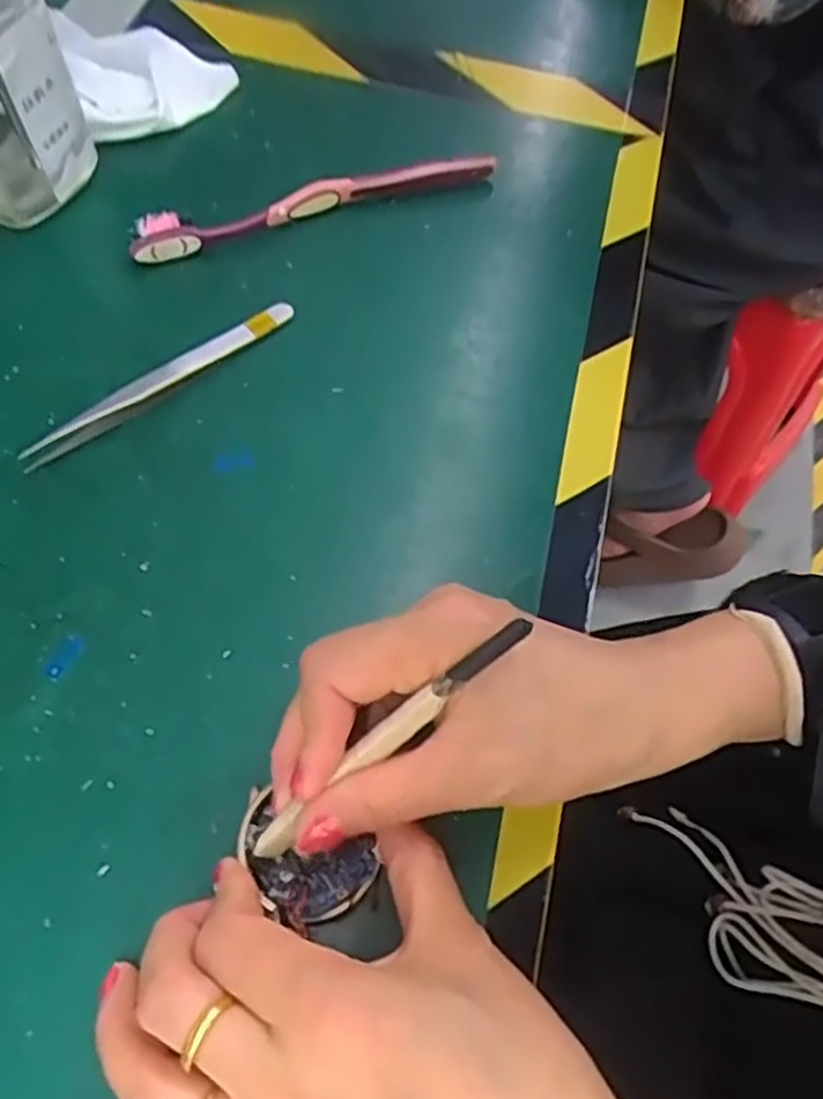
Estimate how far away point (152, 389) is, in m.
0.334
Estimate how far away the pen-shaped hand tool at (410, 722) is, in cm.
23.0
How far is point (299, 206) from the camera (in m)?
0.381
